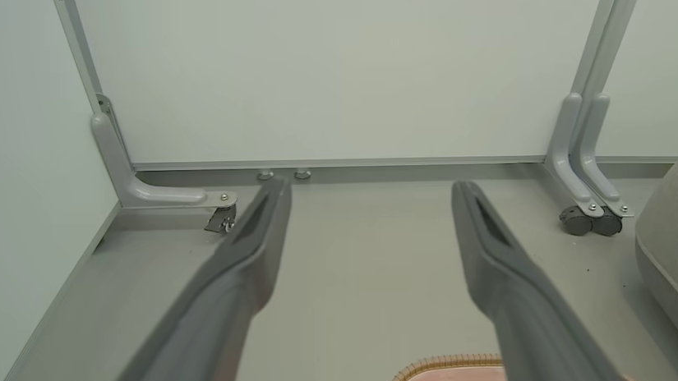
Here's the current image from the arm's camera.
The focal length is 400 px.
> farther from camera: the basket at [441, 364] or the spot at [323, 64]?
The more distant is the spot at [323, 64].
> How far back from the lens is the spot at [556, 358]?
It's roughly 6.2 cm from the lens.
> So how far away from us is the spot at [290, 273] in this picture?
73.9 cm from the camera.
> 46 cm — is the spot at [501, 135] closer than that to the camera?
nope
> The basket at [441, 364] and the spot at [501, 135]: distance?
I'd say 59.0 cm.
> Out of the spot at [601, 261] and the spot at [363, 363], which is closer in?
the spot at [363, 363]
> Depth reading at the spot at [78, 62]?
The camera is 62.8 cm from the spot at [78, 62].
> how far away is the spot at [290, 273] from the spot at [323, 64]
~39.7 cm
